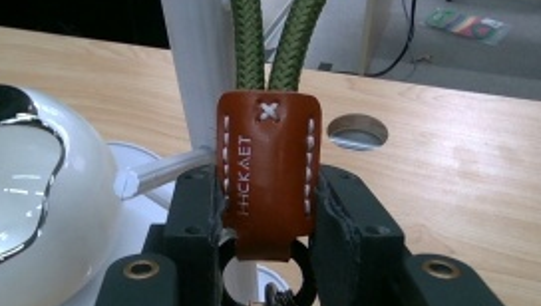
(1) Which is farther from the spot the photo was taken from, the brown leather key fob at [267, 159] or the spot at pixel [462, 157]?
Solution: The spot at pixel [462, 157]
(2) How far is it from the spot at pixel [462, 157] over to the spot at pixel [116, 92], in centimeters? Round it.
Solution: Approximately 32 centimeters
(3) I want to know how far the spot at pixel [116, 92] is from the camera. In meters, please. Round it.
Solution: Approximately 0.43 meters
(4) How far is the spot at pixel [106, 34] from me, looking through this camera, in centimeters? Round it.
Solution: Approximately 138 centimeters
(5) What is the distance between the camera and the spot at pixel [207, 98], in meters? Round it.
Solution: Approximately 0.13 meters
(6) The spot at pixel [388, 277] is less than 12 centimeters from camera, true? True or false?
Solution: True
